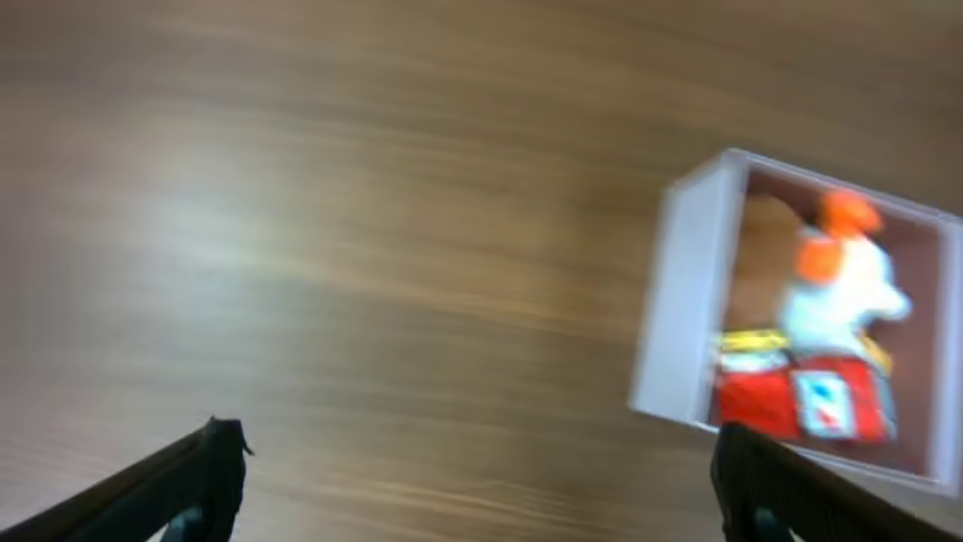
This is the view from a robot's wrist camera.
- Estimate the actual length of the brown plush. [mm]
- The estimate for the length of the brown plush is 96 millimeters.
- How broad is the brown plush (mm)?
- The brown plush measures 39 millimeters across.
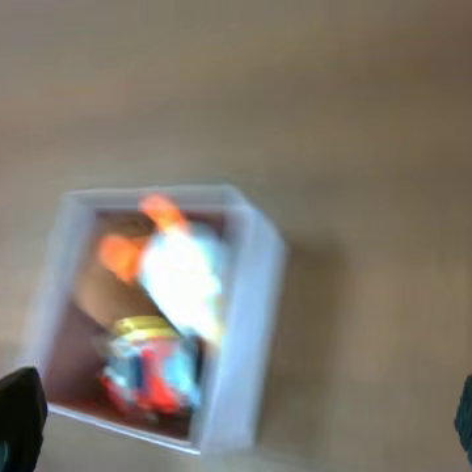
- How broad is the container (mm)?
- The container measures 218 millimeters across.
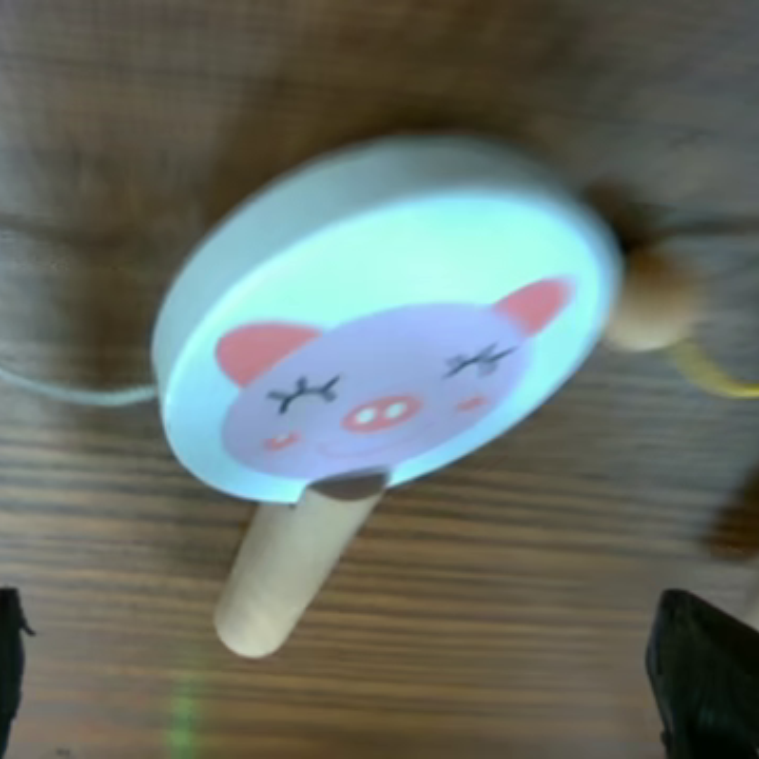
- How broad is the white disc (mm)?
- The white disc measures 45 millimeters across.
